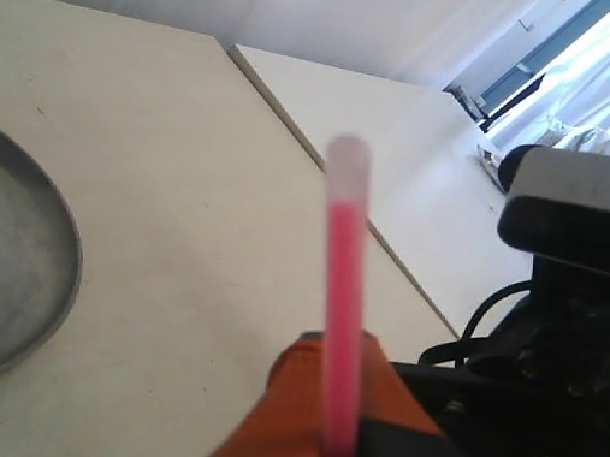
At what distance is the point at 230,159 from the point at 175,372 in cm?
35.2

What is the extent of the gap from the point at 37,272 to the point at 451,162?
1.169 metres

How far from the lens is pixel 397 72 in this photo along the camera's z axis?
1.687m

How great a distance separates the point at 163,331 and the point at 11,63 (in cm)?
31.0

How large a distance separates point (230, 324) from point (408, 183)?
2.126 ft

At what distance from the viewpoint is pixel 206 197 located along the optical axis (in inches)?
26.31

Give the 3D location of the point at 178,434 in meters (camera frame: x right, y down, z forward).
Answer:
(-0.091, 0.149, 0.439)

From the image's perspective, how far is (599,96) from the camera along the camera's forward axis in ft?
8.409

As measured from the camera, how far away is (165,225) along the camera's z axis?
1.924ft

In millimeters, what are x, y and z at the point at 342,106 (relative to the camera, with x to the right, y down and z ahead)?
(74, -241, 1159)

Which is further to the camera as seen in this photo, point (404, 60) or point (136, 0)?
point (404, 60)

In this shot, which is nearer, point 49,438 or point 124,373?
point 49,438

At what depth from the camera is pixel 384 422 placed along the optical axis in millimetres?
83

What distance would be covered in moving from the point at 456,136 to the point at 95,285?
55.39 inches

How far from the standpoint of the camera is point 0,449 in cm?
35.2

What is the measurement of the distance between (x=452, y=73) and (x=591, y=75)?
1027 mm

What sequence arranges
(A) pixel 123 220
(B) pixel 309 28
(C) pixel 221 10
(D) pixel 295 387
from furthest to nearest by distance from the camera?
(B) pixel 309 28 → (C) pixel 221 10 → (A) pixel 123 220 → (D) pixel 295 387

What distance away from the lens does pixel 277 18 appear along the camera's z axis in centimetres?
115.7

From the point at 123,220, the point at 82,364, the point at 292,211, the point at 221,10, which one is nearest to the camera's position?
the point at 82,364

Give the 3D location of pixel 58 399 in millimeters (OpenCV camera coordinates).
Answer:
(-158, 110, 395)

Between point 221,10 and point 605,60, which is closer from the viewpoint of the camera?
point 221,10

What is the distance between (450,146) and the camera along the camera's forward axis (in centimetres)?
156.9

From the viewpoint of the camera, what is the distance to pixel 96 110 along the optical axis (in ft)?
2.086
